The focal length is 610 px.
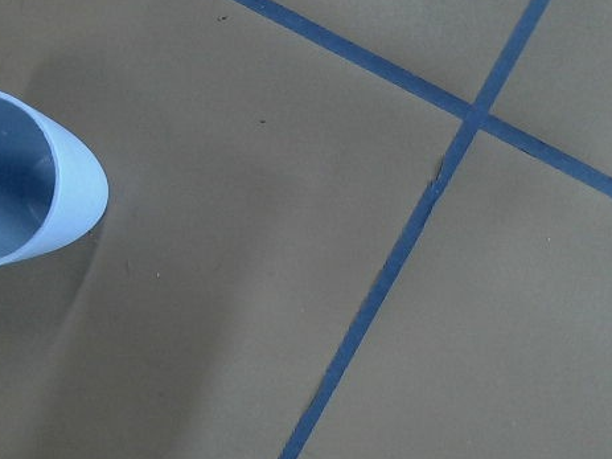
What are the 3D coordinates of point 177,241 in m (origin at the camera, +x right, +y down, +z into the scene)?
(-0.077, 0.007, 0.364)

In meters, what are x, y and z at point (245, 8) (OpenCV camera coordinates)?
(-0.036, -0.129, 0.363)

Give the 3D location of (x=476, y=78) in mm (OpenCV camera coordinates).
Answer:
(99, -87, 364)

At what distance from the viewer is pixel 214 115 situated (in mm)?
363

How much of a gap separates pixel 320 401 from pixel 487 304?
114 mm

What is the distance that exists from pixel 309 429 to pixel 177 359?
0.297 ft

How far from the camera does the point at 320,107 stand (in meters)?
0.36

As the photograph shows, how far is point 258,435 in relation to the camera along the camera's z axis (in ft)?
1.20

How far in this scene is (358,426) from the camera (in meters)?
0.36

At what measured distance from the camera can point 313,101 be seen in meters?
0.36

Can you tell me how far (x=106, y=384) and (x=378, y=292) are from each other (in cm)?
17.4

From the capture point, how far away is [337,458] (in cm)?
36.5

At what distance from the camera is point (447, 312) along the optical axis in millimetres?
364

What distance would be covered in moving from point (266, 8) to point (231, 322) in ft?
0.61

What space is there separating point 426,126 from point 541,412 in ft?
0.60

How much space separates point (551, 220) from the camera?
36.4cm

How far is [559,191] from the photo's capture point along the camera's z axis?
1.195ft

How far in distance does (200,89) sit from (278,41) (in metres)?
0.05
